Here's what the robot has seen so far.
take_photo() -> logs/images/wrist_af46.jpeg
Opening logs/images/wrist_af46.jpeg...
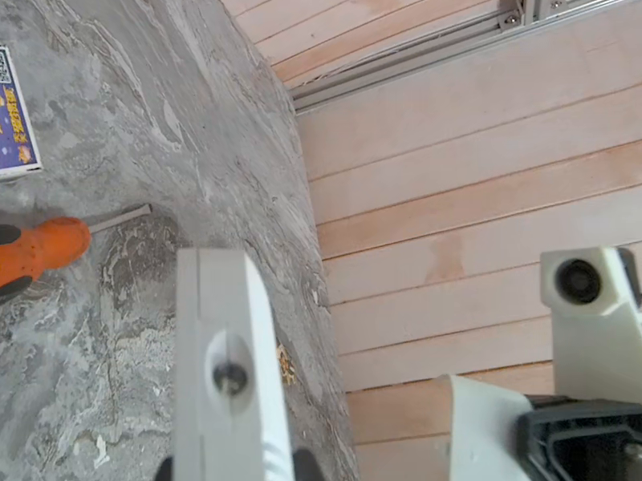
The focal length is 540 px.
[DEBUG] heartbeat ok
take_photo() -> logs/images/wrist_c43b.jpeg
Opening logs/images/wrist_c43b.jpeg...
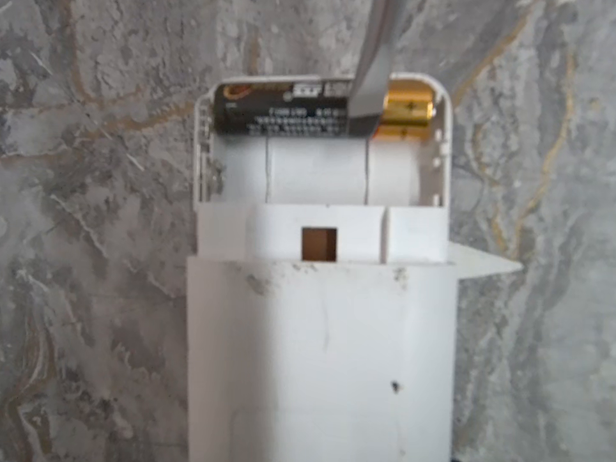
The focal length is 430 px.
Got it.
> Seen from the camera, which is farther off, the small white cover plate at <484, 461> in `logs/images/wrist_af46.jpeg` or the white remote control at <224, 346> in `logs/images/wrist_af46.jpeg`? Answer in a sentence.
Comparing how far the small white cover plate at <484, 461> in `logs/images/wrist_af46.jpeg` and the white remote control at <224, 346> in `logs/images/wrist_af46.jpeg` are from the camera, the farther is the small white cover plate.
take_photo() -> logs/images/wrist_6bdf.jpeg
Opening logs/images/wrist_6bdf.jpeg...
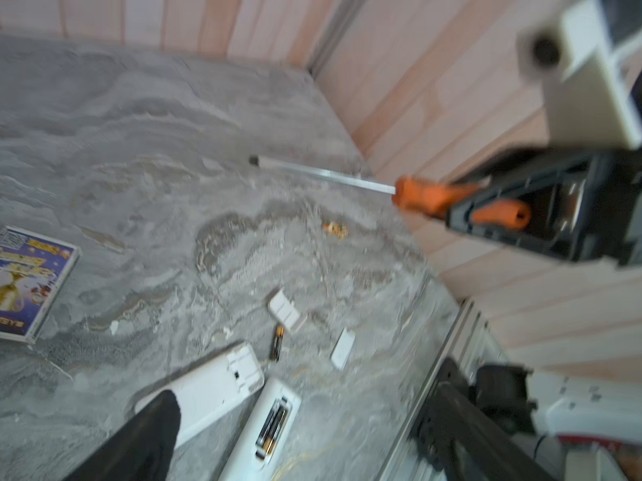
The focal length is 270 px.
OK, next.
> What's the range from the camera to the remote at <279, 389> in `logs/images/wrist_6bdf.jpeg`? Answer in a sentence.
The remote at <279, 389> in `logs/images/wrist_6bdf.jpeg` is at a depth of 31.9 centimetres.
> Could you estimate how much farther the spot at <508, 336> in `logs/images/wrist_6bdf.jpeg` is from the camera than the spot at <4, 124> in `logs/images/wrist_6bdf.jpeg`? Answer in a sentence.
From the camera, the spot at <508, 336> in `logs/images/wrist_6bdf.jpeg` is more distant than the spot at <4, 124> in `logs/images/wrist_6bdf.jpeg` by 44.4 centimetres.
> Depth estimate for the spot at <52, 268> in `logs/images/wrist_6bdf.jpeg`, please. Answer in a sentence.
Seen from the camera, the spot at <52, 268> in `logs/images/wrist_6bdf.jpeg` lies at a depth of 23.7 centimetres.
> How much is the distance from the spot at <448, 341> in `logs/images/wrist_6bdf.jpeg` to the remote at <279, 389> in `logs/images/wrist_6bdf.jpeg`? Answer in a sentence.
The spot at <448, 341> in `logs/images/wrist_6bdf.jpeg` and the remote at <279, 389> in `logs/images/wrist_6bdf.jpeg` are 43.4 centimetres apart.
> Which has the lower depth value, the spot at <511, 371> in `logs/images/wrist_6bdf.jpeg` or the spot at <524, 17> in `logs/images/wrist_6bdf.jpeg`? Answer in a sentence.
In the comparison between the spot at <511, 371> in `logs/images/wrist_6bdf.jpeg` and the spot at <524, 17> in `logs/images/wrist_6bdf.jpeg`, the closer to the camera is the spot at <511, 371> in `logs/images/wrist_6bdf.jpeg`.
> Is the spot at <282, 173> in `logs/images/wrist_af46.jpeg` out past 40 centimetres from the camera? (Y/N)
Y
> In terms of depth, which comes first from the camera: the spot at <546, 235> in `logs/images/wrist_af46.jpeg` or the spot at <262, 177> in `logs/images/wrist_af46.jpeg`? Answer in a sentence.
Depth-wise, of the spot at <546, 235> in `logs/images/wrist_af46.jpeg` and the spot at <262, 177> in `logs/images/wrist_af46.jpeg`, the nearer is the spot at <262, 177> in `logs/images/wrist_af46.jpeg`.
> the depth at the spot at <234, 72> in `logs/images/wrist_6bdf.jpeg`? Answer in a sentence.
The z-distance from the camera to the spot at <234, 72> in `logs/images/wrist_6bdf.jpeg` is 55.1 centimetres.
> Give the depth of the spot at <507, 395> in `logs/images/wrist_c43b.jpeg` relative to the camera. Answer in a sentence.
The spot at <507, 395> in `logs/images/wrist_c43b.jpeg` has a depth from the camera of 9.1 centimetres.
